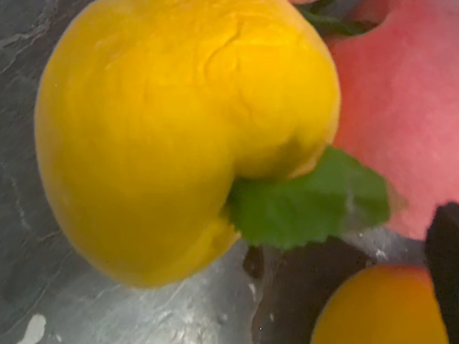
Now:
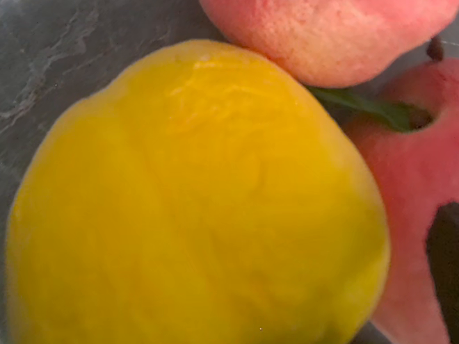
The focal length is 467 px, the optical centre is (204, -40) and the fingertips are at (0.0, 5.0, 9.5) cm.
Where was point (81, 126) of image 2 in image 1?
[96, 10]
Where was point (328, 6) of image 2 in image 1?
out of view
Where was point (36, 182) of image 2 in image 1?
[62, 51]
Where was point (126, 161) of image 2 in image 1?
[135, 21]
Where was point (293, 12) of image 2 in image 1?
out of view
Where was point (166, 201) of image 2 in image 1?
[168, 46]
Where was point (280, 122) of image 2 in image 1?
out of view
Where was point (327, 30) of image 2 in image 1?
out of view
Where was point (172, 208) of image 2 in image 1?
[173, 52]
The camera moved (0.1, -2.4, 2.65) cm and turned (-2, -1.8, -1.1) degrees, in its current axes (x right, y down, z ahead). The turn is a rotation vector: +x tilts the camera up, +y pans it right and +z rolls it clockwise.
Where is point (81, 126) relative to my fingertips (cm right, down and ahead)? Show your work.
Same point in image 1: (96, 10)
Lens distortion: small
Corrected for the turn = (96, 10) rotated by (2, 1.8, 1.1) degrees = (111, -9)
Disparity in y = -9 - 126 = -135 px
Pixels from centre = -9 - (-40) = 31 px
Depth = (focal length × move down - pixels from centre × move ahead) / disparity = (467 × (-2.4) - 31 × 2.65) / (-135) = (-1120.8 - 82.15) / (-135) = -1202.95 / (-135) = 8.9 cm
Right of the camera ≈ -2.3 cm
Down from the camera ≈ 3.0 cm
Offset = (right, down, depth) - fingertips = (-2.3, 3.0, 8.9) - (0.0, 5.0, 9.5) = (-2.3, -2.0, -0.6) cm
Would the fingertips close on that exact spot? no
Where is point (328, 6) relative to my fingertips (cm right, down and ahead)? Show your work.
Same point in image 1: out of view, so can't triangulate
Depth by eye ≈ 10.1 cm
Right of the camera = (x - centre x) × depth / focal length = (328 - 204) × 10.1 / 467 = 2.7 cm
Down from the camera = (y - centre y) × depth / focal length = (6 - (-40)) × 10.1 / 467 = 1.0 cm
Offset = (right, down, depth) - fingertips = (2.7, 1.0, 10.1) - (0.0, 5.0, 9.5) = (2.7, -4.0, 0.6) cm
Would the fingertips close on that exact spot? no
